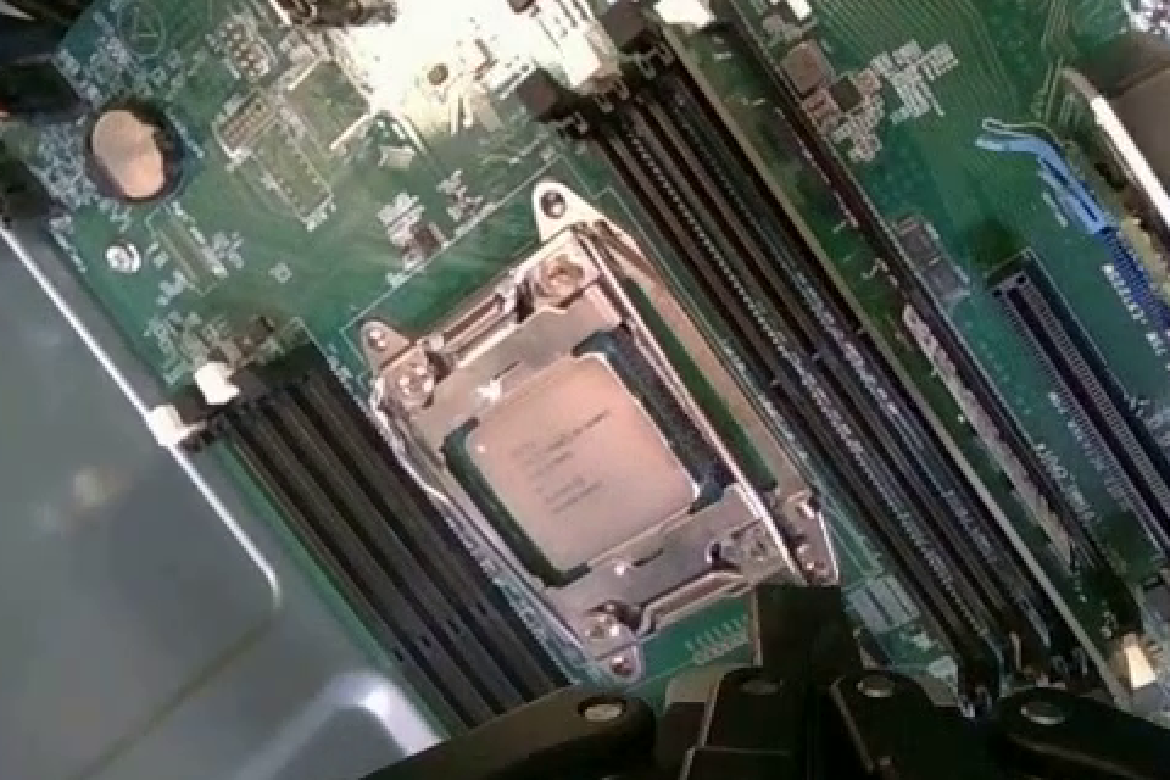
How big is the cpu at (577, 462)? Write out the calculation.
Physical span ≈ 4.0 cm
Edge pixels: (520, 388), (633, 534)
Apparent span = √((633 - 520)² + (534 - 388)²) = 185 px
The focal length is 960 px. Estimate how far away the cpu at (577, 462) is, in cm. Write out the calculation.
Distance from the camera = focal length × physical span / apparent span = 960 × 4.0 / 185 = 20.8 cm
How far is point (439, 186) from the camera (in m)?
0.20
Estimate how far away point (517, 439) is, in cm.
20.7
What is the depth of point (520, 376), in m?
0.20
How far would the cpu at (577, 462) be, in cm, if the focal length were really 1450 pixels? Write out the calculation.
Distance from the camera = focal length × physical span / apparent span = 1450 × 4.0 / 185 = 31.4 cm
